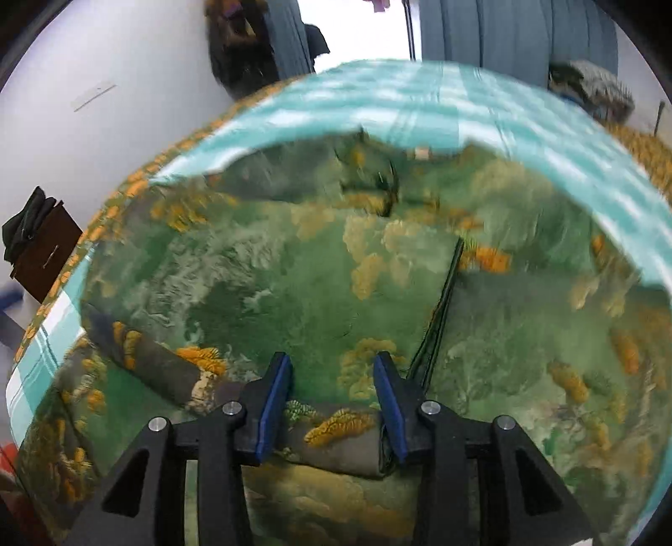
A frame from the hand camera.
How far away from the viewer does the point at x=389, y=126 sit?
Roughly 33.4 cm.
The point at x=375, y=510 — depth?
Roughly 7.2 cm.
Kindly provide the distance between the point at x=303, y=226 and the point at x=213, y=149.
Roughly 38.3 cm.
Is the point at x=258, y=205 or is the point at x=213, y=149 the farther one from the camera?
The point at x=213, y=149.
